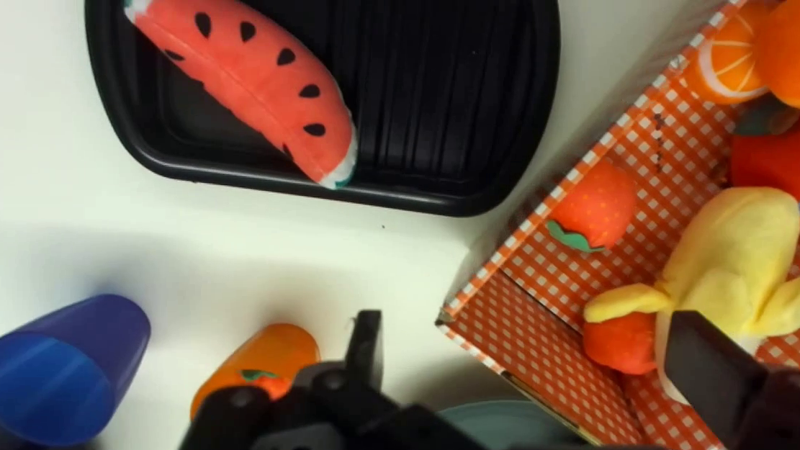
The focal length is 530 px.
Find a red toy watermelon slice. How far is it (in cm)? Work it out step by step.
Position in the image: (266, 93)
Edges: (222, 106), (286, 31)
Size in pixels = √((286 - 222)² + (106 - 31)²) = 99 px
True size ≈ 5.3 cm
Depth = focal length × true size / size in pixels = 530 × 5.3 / 99 = 28.4 cm
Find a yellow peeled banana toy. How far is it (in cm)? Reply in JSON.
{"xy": [743, 237], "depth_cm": 26.9}
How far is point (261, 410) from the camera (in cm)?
10.5
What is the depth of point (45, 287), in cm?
37.0
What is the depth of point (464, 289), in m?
0.268
